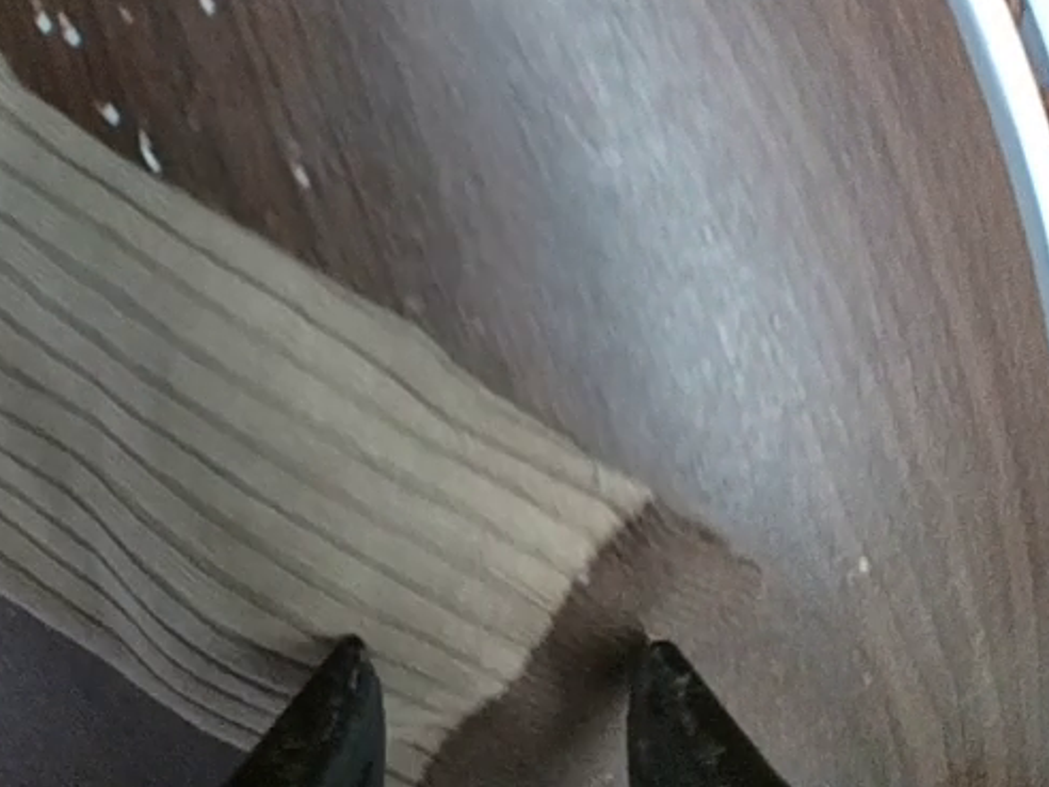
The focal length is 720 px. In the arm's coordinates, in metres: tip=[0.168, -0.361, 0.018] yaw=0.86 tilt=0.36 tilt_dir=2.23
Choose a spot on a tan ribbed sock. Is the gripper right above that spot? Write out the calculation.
Tan ribbed sock: at (154, 431)
Where the gripper would land: (499, 631)
Gap right in the image ≈ -0.052 m
Gap up in the image ≈ 0.033 m
Image right, in the arm's axes = (cos(yaw), sin(yaw)) = (cos(0.86), sin(0.86)) = (0.652, 0.758)
Image up, in the arm's axes = (-sin(yaw), cos(yaw)) = (-0.758, 0.652)
Move = gap right × image right + gap up × image up = -0.052 × (0.652, 0.758) + 0.033 × (-0.758, 0.652) = (-0.059, -0.018) m
Target = tip + move = (0.168, -0.361) + (-0.059, -0.018) = (0.109, -0.379) m
Length of the move = √((-0.059)² + (-0.018)²) = 0.062 m
Lined up (within 0.02 m)? 0.062 ≥ 0.02, so no
